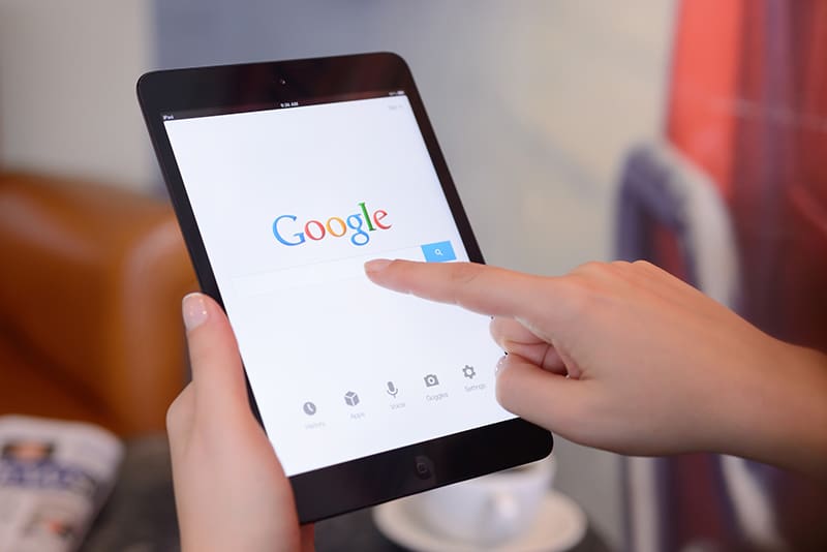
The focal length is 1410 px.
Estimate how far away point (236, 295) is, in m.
0.616
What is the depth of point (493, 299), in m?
0.551
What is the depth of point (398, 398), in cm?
63.4
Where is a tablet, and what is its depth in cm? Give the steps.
Position in the image: (307, 281)
Endpoints: (245, 66), (431, 488)
Size in the image = √((431 - 245)² + (488 - 66)²) = 461 px
Real size ≈ 20.9 cm
Distance from the camera = focal length × real size / size in the image = 1410 × 20.9 / 461 = 63.9 cm
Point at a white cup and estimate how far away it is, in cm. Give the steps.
Position in the image: (486, 504)
Endpoints: (420, 521), (550, 486)
Size in the image = √((550 - 420)² + (521 - 486)²) = 135 px
Real size ≈ 7.7 cm
Distance from the camera = focal length × real size / size in the image = 1410 × 7.7 / 135 = 80.4 cm
